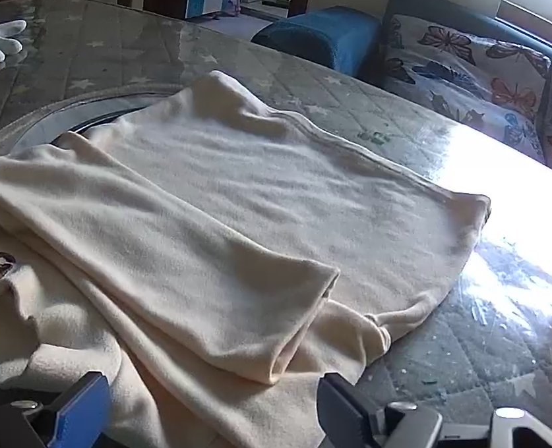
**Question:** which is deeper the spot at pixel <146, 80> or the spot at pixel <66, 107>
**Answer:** The spot at pixel <146, 80> is farther.

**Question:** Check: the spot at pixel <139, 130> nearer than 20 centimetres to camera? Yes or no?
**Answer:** no

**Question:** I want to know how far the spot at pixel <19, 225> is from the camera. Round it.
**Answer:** 23 centimetres from the camera.

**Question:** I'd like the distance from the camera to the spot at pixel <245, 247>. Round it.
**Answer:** It's about 26 centimetres away.

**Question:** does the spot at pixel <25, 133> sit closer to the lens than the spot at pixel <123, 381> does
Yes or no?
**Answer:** no

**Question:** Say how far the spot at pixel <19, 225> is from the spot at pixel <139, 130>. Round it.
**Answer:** ~17 centimetres

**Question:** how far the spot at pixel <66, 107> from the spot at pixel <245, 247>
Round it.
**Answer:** They're about 24 centimetres apart.

